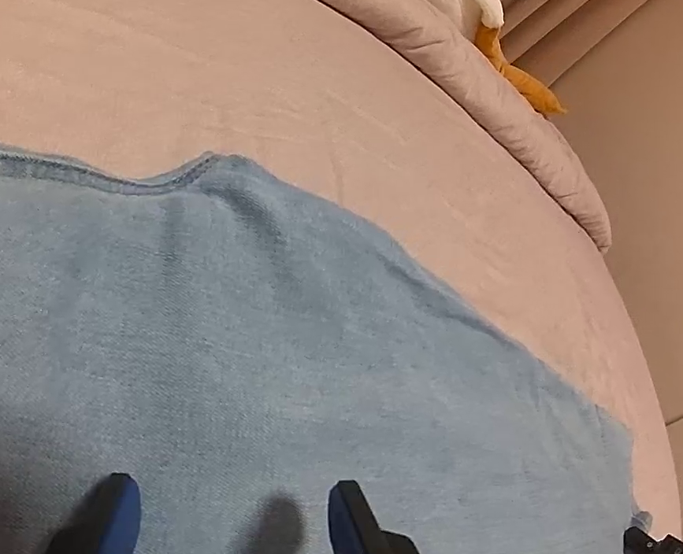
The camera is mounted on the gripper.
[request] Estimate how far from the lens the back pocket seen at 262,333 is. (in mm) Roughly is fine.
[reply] No back pocket in view.
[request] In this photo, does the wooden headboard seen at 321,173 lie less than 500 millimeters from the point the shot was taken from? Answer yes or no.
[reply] Not visible.
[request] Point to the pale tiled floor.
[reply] Not found.
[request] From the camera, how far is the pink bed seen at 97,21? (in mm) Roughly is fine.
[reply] 194 millimeters.
